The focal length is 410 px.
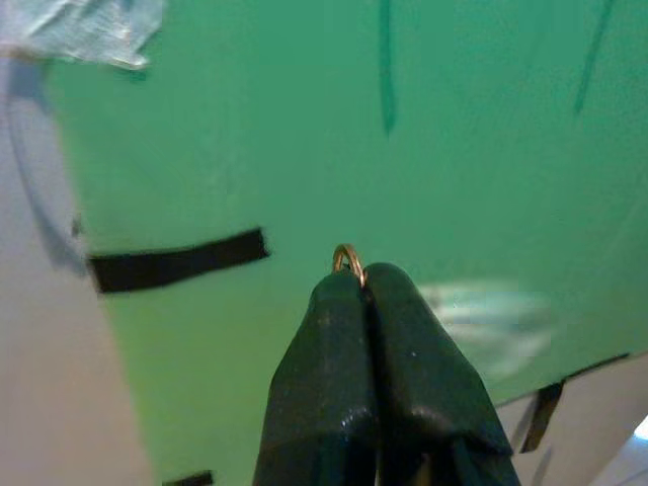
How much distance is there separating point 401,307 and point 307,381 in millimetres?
22

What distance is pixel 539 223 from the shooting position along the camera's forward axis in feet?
0.780

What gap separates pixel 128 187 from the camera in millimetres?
140

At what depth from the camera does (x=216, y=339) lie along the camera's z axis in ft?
0.631

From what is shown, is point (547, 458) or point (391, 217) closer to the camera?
point (391, 217)

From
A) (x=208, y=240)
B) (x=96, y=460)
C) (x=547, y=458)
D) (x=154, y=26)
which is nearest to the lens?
(x=154, y=26)

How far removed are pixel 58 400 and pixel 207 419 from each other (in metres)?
0.072

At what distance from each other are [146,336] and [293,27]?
5.36 inches

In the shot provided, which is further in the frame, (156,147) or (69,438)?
(69,438)

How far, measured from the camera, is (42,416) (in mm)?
182

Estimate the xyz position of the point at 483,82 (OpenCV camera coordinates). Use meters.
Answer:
(0.065, -0.066, 0.170)

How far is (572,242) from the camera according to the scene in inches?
10.37

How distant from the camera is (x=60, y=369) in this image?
17.2 centimetres

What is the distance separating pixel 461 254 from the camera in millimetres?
226

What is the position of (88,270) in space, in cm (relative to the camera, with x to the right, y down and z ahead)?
(-8.8, 1.1, 15.2)

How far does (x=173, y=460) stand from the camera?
9.06 inches
